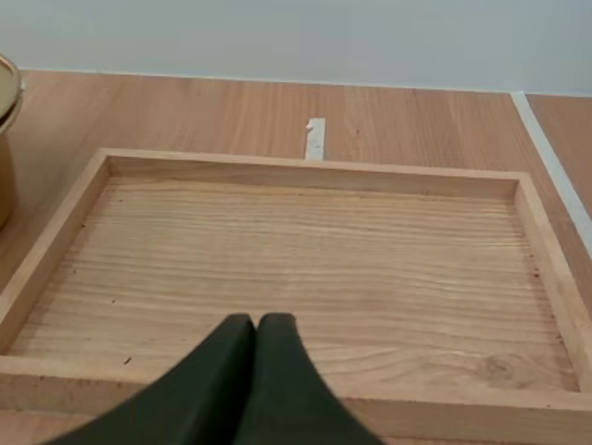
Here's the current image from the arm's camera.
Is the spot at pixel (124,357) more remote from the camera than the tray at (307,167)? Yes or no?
no
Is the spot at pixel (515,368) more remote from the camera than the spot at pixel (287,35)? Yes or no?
no
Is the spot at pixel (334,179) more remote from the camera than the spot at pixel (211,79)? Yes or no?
no
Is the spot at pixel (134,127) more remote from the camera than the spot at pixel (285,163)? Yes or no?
yes
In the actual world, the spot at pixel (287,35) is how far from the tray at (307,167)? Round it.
about 16 cm
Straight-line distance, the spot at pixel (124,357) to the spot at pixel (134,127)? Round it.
about 21 cm
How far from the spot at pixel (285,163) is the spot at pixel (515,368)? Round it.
about 17 cm
